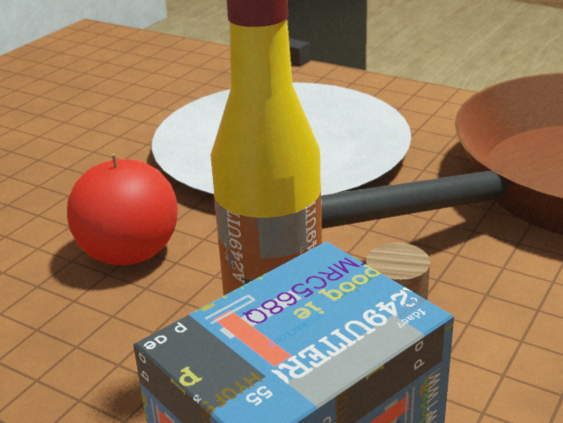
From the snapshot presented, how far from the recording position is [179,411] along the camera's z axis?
0.279 metres

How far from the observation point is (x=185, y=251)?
0.620 meters

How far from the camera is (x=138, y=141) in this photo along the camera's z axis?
2.553 ft

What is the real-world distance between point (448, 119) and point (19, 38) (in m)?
2.083

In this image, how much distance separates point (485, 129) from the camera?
72.8cm

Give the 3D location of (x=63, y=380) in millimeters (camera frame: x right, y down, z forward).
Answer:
(-133, 103, 507)

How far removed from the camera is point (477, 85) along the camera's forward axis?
2532 mm

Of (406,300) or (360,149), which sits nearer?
(406,300)

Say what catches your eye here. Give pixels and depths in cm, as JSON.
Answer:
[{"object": "bottle", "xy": [263, 152], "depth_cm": 42.5}]

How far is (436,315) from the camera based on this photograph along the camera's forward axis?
0.295 metres

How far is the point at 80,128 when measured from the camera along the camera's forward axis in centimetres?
80.7

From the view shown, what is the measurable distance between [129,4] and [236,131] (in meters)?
2.692

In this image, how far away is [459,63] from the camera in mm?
2686

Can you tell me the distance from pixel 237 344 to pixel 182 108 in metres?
0.533

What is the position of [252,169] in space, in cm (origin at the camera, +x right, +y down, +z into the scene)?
(-1.5, -2.1, 42.7)

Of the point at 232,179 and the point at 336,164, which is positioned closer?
the point at 232,179

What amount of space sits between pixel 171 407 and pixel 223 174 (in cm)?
17.6

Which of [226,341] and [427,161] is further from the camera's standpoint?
[427,161]
